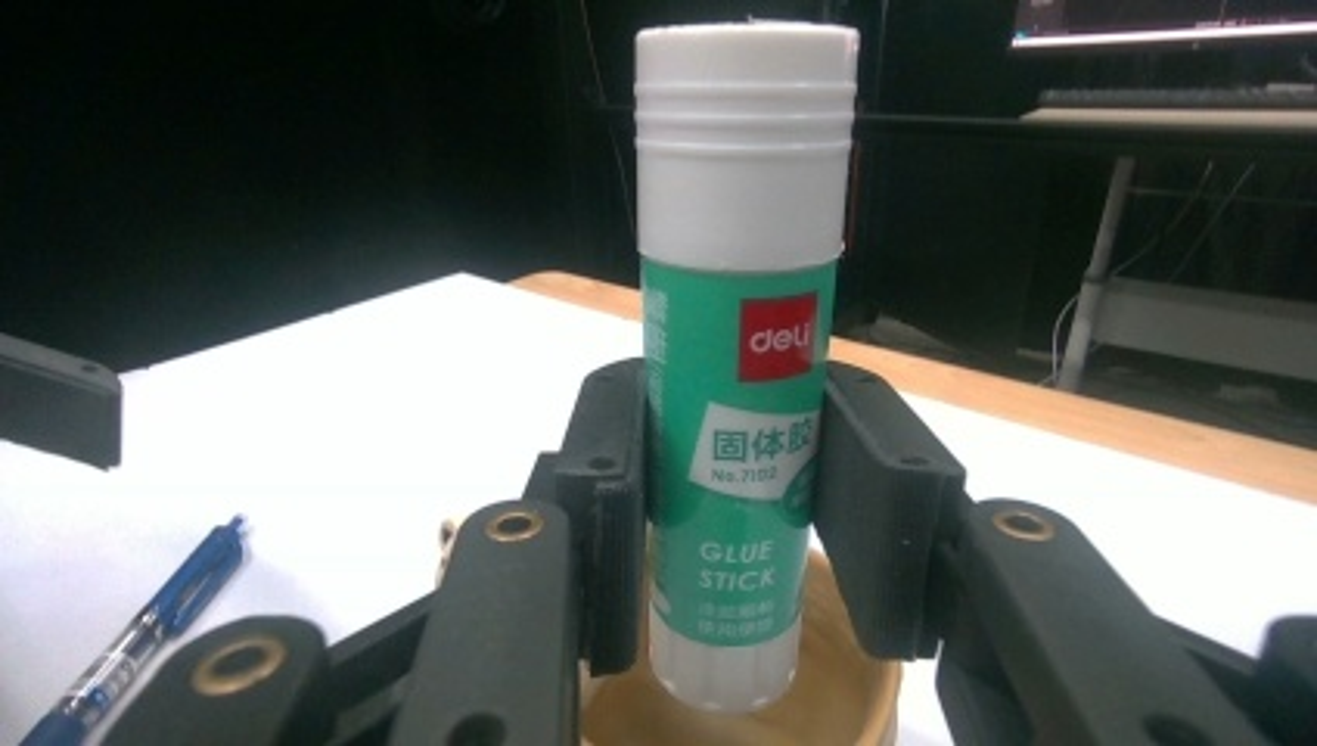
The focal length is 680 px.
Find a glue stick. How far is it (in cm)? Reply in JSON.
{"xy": [743, 85], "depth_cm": 7.2}
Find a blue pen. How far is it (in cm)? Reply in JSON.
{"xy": [166, 613], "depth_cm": 22.8}
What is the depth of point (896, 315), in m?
2.00
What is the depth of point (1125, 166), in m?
1.31
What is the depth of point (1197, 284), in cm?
159.6
